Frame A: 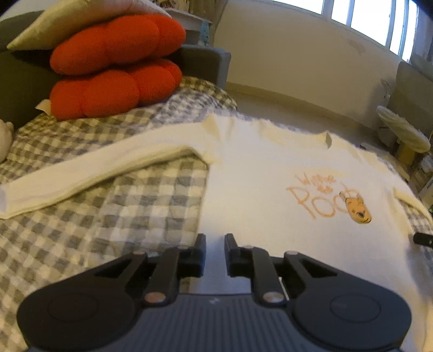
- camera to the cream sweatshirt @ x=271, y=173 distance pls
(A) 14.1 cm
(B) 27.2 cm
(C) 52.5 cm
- (B) 27.2 cm
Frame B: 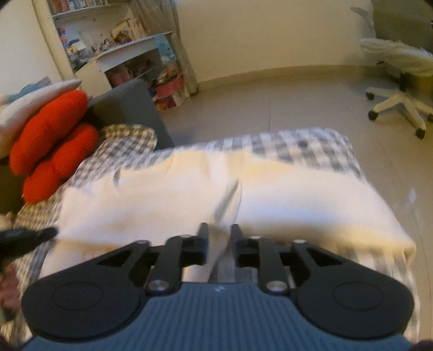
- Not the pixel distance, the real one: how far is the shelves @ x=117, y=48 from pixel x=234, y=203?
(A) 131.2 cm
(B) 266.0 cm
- (A) 131.2 cm
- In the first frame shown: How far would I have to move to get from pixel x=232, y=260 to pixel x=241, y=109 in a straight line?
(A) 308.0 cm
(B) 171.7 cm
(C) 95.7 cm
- (B) 171.7 cm
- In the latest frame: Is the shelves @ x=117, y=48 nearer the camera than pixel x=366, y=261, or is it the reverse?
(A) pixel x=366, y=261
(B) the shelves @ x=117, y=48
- (A) pixel x=366, y=261
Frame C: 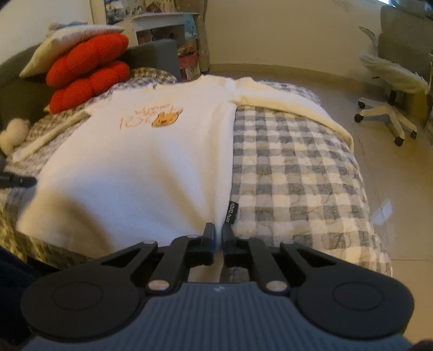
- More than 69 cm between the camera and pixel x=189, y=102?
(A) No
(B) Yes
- (A) No
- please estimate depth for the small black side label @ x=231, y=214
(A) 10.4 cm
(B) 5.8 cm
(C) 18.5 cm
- (C) 18.5 cm
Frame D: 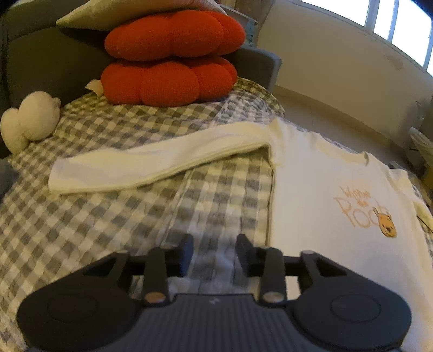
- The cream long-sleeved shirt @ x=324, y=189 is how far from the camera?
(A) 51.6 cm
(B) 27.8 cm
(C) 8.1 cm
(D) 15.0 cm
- (B) 27.8 cm
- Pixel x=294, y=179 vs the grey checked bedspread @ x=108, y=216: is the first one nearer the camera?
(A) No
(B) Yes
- (A) No
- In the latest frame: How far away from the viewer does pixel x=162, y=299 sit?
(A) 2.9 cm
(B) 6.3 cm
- (B) 6.3 cm
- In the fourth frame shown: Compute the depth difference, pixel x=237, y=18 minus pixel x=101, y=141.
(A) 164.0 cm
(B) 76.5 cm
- (B) 76.5 cm
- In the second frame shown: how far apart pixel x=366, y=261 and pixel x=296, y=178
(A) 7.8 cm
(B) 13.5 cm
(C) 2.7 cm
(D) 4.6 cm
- (B) 13.5 cm
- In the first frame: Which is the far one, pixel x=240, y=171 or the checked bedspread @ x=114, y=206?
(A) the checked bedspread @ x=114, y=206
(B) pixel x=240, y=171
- (B) pixel x=240, y=171
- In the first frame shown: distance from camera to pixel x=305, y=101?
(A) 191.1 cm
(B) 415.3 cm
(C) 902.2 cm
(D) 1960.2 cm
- (A) 191.1 cm
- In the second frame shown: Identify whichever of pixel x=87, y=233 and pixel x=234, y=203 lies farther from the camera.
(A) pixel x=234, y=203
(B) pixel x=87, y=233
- (B) pixel x=87, y=233
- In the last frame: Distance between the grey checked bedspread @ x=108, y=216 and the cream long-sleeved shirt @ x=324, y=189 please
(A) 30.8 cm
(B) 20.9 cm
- (A) 30.8 cm
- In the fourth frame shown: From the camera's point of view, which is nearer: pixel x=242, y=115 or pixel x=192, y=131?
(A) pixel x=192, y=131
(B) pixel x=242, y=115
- (A) pixel x=192, y=131
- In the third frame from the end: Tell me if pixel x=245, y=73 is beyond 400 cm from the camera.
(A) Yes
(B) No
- (B) No
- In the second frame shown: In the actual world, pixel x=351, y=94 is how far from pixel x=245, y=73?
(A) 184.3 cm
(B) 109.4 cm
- (B) 109.4 cm
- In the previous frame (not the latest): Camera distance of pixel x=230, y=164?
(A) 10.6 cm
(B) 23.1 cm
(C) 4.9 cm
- (B) 23.1 cm
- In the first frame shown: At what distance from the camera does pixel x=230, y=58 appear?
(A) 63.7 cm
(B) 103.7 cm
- (A) 63.7 cm
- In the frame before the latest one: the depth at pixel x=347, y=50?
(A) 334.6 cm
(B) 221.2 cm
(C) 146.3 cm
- (C) 146.3 cm
